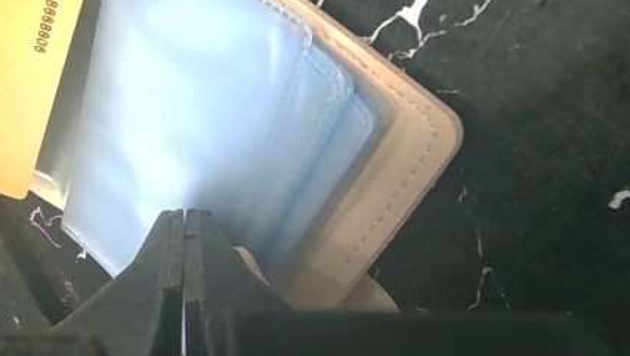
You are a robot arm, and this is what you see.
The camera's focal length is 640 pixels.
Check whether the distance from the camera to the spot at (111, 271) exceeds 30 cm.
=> No
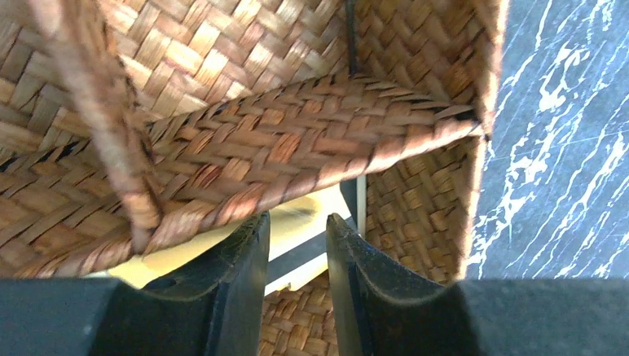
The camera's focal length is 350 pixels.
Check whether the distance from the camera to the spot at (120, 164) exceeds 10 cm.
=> No
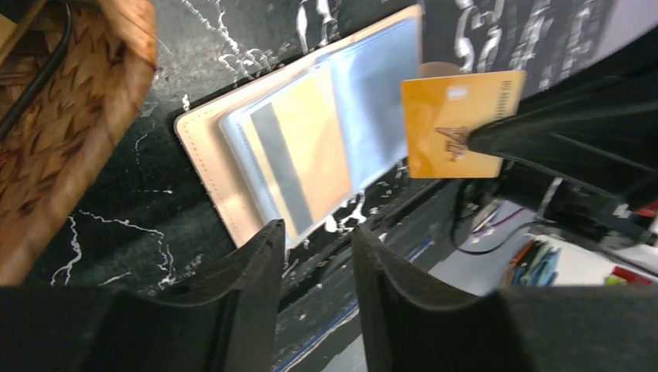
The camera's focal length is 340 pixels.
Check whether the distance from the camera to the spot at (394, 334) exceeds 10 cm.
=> No
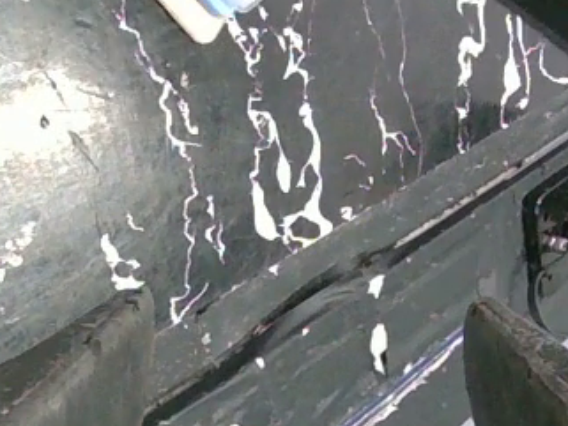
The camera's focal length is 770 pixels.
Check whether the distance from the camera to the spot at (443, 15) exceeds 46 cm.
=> No
